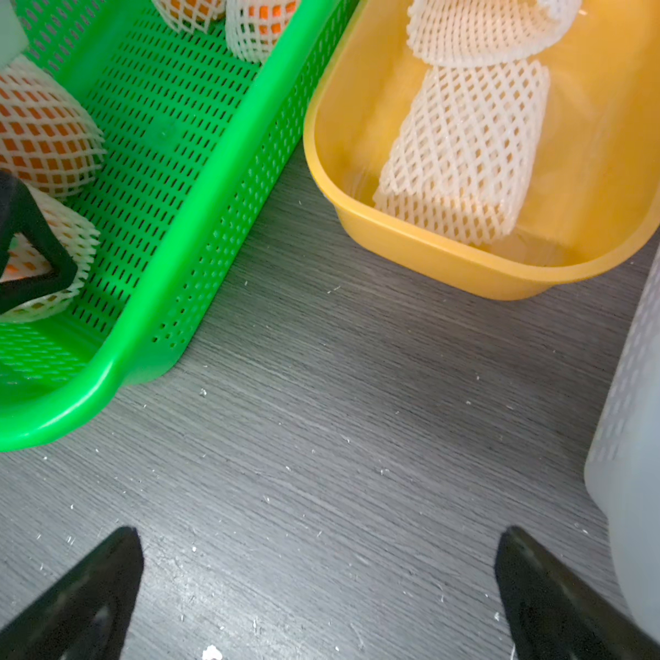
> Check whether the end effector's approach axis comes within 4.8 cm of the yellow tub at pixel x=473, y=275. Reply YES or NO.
NO
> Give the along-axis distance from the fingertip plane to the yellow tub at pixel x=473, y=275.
10.5 cm
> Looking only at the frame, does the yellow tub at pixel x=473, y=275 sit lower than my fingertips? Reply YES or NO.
NO
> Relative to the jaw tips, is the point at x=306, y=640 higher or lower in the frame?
lower
